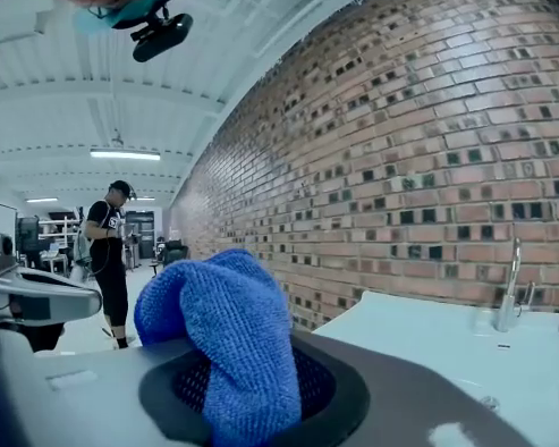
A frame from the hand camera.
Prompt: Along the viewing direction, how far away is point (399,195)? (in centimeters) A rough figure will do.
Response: Somewhere near 56 cm.

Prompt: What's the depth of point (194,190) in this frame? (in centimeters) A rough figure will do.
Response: 278 cm from the camera.

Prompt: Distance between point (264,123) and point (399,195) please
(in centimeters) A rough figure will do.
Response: Roughly 107 cm.

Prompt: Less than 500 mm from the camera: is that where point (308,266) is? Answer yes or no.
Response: No

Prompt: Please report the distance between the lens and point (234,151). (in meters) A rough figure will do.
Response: I'd estimate 1.60 m.

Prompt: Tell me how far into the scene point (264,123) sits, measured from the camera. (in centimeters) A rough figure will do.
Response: 122 cm from the camera.

